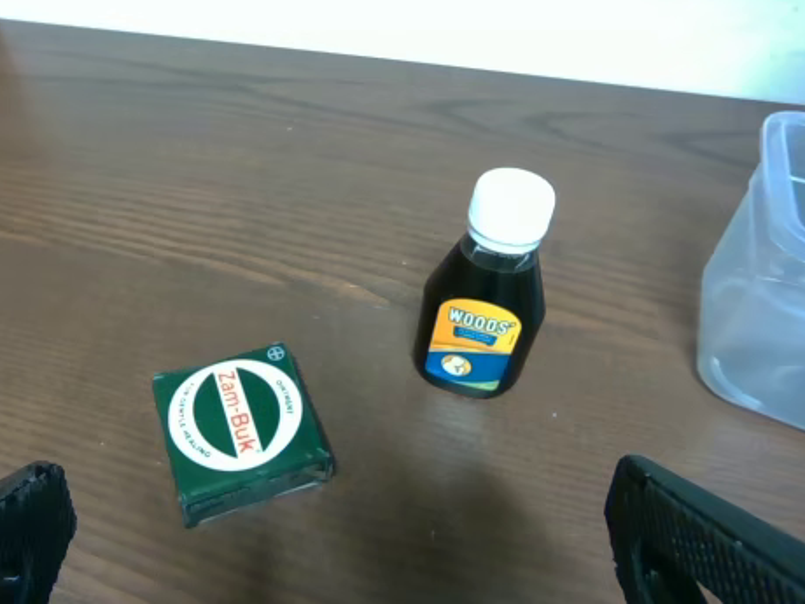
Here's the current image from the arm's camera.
If each object's y is its pixel distance from the top edge of the image, which is nearer zero, the dark bottle located at [483, 291] or the white cap located at [515, 195]?
Options: the dark bottle | the white cap
Answer: the white cap
Using screen coordinates where y increases downward, is the dy needed to move a cursor from the white cap located at [515, 195] to the dark bottle located at [483, 291] positive or negative?
Options: positive | negative
Answer: positive
